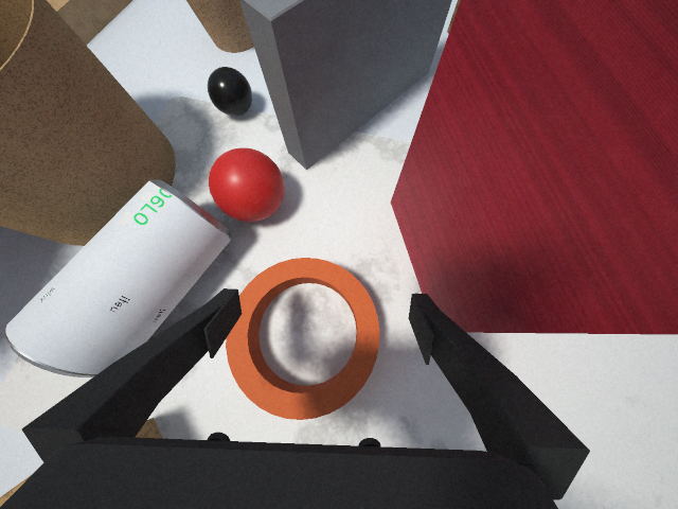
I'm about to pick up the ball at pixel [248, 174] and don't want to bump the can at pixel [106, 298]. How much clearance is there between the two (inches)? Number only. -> 0.4
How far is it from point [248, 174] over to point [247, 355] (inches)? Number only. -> 4.9
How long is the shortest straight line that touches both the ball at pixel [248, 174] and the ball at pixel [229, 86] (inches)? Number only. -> 2.5
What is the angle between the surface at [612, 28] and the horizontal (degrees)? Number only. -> 90
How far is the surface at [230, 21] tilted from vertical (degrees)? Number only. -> 11
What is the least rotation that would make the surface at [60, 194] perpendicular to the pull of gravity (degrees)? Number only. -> 88
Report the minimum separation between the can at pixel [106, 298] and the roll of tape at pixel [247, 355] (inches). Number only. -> 1.3
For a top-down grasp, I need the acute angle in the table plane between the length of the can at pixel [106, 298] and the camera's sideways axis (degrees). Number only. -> 56
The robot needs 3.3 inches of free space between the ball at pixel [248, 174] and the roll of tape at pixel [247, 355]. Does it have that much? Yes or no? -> No
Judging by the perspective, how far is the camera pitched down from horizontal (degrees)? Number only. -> 73
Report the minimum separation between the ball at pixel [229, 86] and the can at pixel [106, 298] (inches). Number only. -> 3.8
